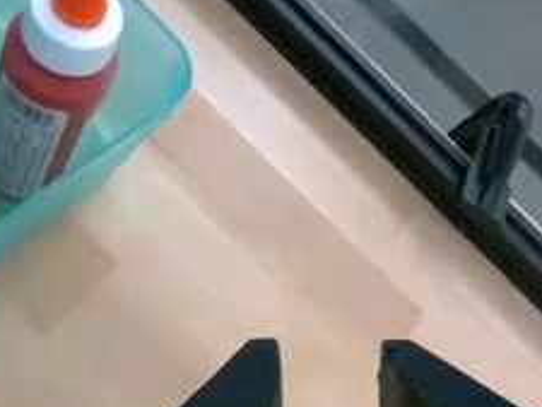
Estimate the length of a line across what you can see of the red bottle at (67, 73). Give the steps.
Actual span ≈ 3.2 cm
Edge pixels: (0, 58), (111, 83)
Span in pixels = √((111 - 0)² + (83 - 58)²) = 114 px
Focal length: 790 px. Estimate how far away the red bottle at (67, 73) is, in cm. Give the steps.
Depth = focal length · actual span / span in pixels = 790 · 3.2 / 114 = 22.2 cm
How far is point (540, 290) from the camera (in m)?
0.386
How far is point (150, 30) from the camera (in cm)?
27.5
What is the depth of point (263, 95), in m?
0.368
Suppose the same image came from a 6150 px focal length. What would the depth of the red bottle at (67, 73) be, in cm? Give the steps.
Depth = focal length · actual span / span in pixels = 6150 · 3.2 / 114 = 172.6 cm
